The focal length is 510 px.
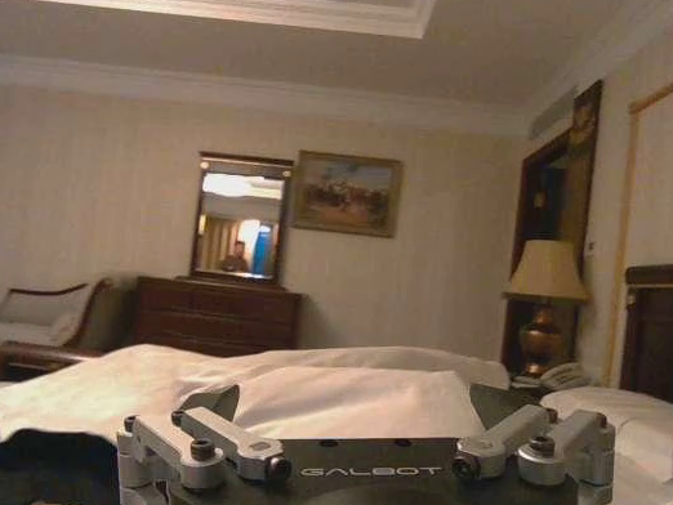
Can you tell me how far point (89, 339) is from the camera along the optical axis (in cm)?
321.5

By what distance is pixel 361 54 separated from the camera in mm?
3320

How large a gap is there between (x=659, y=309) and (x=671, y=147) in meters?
0.678

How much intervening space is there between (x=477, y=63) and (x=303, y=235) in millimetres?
1673

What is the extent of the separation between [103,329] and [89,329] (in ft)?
0.507

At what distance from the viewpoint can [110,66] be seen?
3.916 meters

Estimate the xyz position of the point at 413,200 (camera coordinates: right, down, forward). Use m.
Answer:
(0.579, -0.395, 3.899)

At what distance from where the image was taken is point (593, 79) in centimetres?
289.7

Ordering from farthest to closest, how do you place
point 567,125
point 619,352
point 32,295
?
point 32,295 → point 567,125 → point 619,352

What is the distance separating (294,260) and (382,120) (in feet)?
4.145

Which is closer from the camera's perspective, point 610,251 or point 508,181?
point 610,251

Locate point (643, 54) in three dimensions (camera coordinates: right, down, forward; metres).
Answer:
(1.432, -0.922, 2.424)

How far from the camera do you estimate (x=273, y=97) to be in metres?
3.937

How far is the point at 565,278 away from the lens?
8.185 ft

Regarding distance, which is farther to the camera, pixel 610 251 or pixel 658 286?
pixel 610 251

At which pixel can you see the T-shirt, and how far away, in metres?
[38,503], 0.629 metres

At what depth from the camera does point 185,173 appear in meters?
3.896

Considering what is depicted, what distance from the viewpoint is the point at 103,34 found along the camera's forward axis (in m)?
3.383
